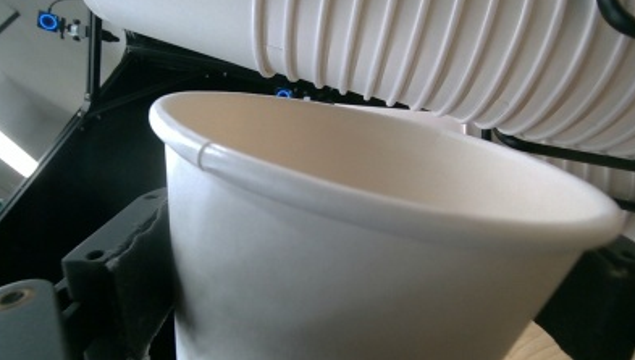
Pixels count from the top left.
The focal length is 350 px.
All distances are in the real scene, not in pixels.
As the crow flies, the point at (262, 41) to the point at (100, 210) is 134.2 centimetres.
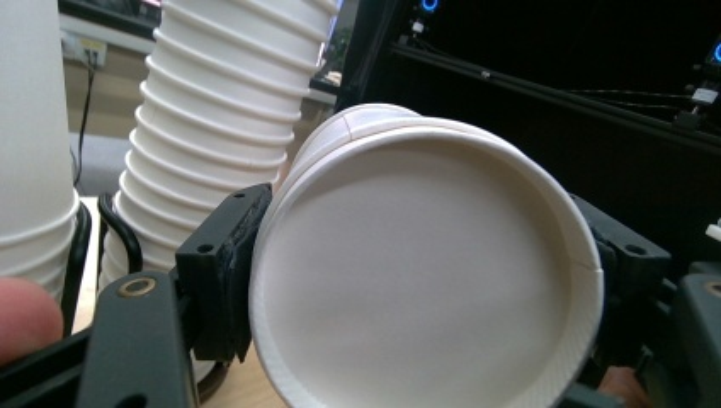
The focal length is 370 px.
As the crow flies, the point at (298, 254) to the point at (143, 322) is 3.2 centimetres.
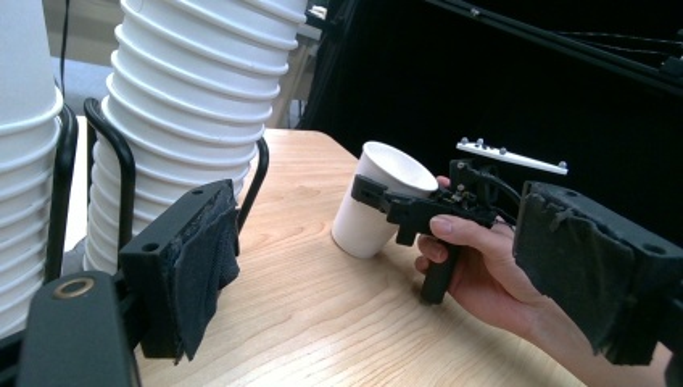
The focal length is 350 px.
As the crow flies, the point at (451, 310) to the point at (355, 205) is 15.7 centimetres.
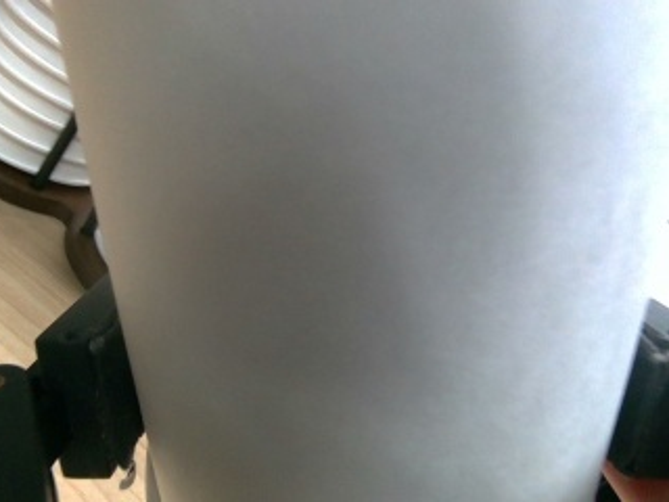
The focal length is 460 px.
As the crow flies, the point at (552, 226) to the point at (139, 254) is 4.4 centimetres.
